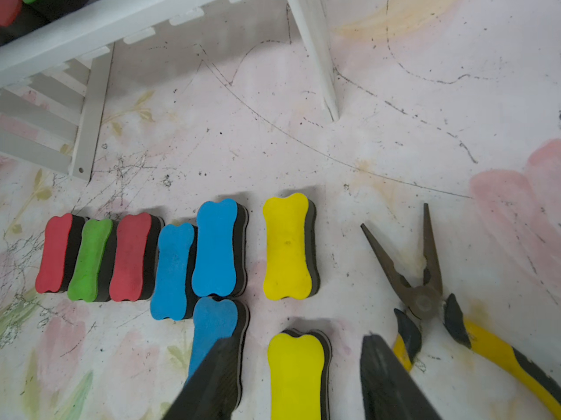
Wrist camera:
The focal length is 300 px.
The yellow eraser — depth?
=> 18.5 cm from the camera.
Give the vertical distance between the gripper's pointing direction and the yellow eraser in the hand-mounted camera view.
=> Should be 10.4 cm down.
